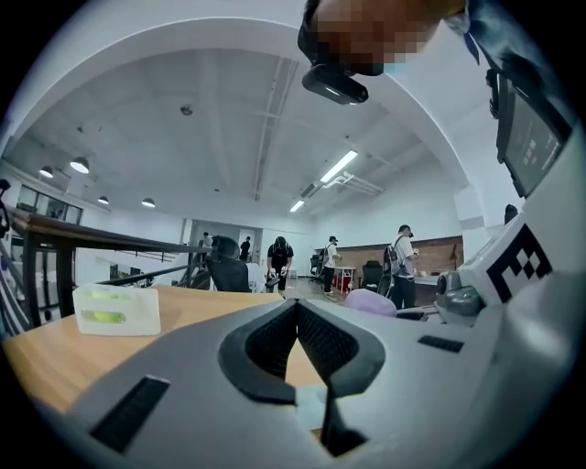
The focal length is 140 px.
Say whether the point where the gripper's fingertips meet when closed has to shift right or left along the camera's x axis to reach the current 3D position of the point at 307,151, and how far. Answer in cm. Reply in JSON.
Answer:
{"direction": "right", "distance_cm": 38.3}

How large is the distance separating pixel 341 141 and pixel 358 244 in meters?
2.81

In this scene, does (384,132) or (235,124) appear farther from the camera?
(235,124)

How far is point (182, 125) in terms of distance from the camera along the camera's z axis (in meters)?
2.54

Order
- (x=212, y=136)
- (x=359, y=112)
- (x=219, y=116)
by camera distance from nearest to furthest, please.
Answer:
(x=359, y=112), (x=219, y=116), (x=212, y=136)

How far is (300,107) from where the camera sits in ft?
6.83

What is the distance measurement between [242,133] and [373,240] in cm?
446.1

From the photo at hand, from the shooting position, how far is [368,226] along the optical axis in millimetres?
3621

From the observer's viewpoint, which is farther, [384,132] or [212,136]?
[212,136]

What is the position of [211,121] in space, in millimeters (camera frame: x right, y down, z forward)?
(-1971, -2740, 2542)

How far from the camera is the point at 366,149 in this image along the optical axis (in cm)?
271.5

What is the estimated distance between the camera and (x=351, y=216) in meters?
4.28

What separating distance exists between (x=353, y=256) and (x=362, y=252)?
339mm

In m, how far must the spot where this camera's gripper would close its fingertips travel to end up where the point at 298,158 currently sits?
4.21

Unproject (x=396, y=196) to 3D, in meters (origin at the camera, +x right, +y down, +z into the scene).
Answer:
(2.589, -0.904, 2.883)

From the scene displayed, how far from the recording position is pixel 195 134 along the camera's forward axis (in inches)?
115.36

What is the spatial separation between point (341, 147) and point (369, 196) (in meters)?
1.64

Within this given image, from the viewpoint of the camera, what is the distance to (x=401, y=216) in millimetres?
2743

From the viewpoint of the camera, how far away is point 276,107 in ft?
7.17

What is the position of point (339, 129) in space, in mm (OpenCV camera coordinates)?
(985, -2177, 2422)

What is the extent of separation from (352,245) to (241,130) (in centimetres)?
448.9

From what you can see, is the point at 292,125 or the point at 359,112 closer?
the point at 359,112

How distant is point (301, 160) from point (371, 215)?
8.354 feet

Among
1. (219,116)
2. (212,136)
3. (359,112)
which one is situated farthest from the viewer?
(212,136)

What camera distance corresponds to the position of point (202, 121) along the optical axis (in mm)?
2518

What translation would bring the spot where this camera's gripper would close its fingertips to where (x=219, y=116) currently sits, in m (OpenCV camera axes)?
(-1.709, -2.762, 2.308)
